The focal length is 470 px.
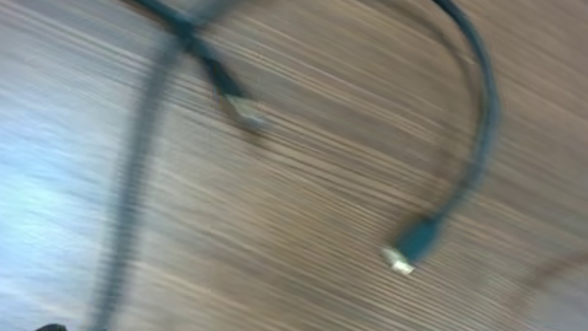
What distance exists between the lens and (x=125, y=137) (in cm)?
19.9

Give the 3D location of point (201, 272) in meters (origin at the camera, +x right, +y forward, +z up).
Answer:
(-0.039, 0.195, -0.045)

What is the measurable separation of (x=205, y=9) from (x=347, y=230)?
12.0 centimetres

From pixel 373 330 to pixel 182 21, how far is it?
0.164 meters

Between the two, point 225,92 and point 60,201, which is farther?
point 225,92

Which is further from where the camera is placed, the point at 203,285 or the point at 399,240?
the point at 399,240

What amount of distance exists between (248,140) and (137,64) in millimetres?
58

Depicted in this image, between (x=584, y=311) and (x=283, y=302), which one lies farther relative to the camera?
(x=584, y=311)

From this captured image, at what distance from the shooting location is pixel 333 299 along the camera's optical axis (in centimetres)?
20.8

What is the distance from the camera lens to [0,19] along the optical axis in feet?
0.640

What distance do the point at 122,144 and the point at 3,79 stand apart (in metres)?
0.052

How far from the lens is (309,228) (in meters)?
0.212

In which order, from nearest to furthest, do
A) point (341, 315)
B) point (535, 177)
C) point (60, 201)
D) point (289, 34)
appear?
point (60, 201)
point (341, 315)
point (289, 34)
point (535, 177)

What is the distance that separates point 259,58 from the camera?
0.222 m

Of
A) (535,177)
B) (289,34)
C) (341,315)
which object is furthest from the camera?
(535,177)

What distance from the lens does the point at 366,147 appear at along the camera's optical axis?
0.227m

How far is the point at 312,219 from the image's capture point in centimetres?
21.3

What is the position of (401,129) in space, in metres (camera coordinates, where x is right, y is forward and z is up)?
(0.053, 0.234, 0.018)

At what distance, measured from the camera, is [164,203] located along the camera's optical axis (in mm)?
197

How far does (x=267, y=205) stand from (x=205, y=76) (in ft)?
0.210

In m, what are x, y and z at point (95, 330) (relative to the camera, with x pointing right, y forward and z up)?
(-0.077, 0.181, -0.064)

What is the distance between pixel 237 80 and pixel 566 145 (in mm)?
187

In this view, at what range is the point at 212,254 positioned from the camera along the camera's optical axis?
0.650 ft
